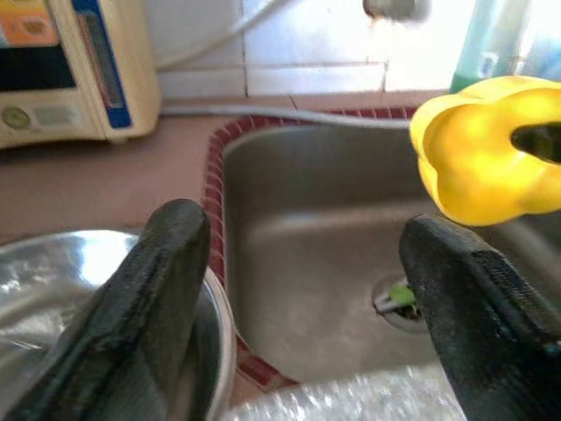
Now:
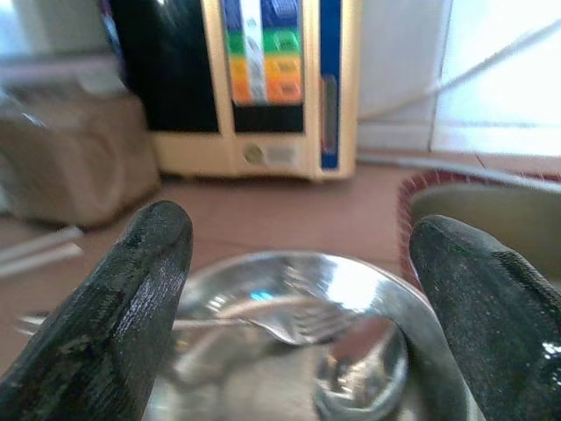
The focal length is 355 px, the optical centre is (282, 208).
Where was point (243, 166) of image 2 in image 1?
[6, 134]
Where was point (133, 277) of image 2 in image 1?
on the gripper
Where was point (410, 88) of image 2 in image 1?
[214, 28]
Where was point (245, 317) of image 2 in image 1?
out of view
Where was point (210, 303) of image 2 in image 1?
out of view
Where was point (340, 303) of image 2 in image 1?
hidden
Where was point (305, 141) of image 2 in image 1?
[80, 95]
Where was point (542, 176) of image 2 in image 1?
[344, 112]
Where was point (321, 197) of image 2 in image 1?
[120, 160]
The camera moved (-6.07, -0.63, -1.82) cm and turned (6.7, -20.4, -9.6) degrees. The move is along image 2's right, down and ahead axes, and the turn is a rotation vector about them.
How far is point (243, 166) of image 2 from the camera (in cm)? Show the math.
Match in image 1: (6, 134)
Lens distortion: small
With the camera's turn undone = (6, 134) rotated by (-6.7, 20.4, 9.6) degrees = (182, 158)
Disparity in x = 182 - 243 = -61 px
Pixels from centre = 182 - 282 = -100 px
Depth = (focal length · move right - pixels from centre · move ahead) / disparity = (355 · (-6.07) - (-100) · (-1.82)) / (-61) = (-2154.85 - 182) / (-61) = -2336.85 / (-61) = 38.3 cm
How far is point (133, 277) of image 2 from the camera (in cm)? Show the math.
Match in image 1: it moves with the camera, so can't triangulate
Depth ≈ 6.7 cm
